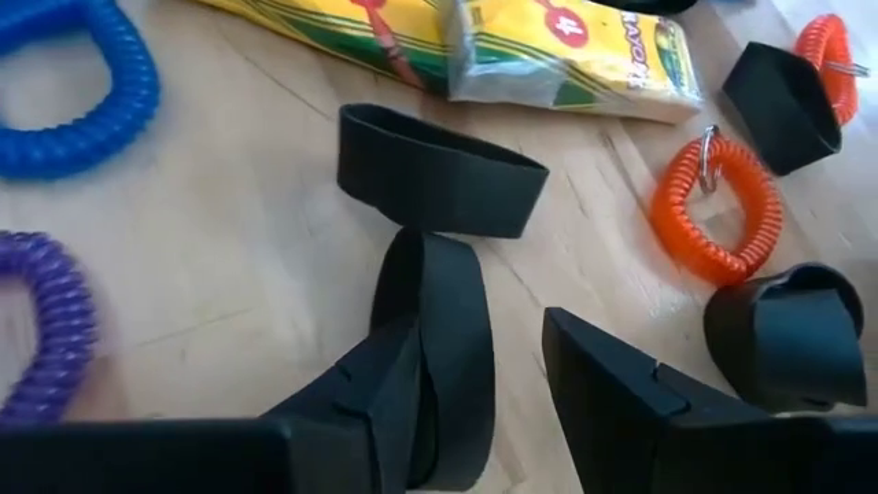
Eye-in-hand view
The sideways and vertical offset from the gripper's axis to the small blue coil located at (44,155) is 4.0 inches left and 1.6 inches up.
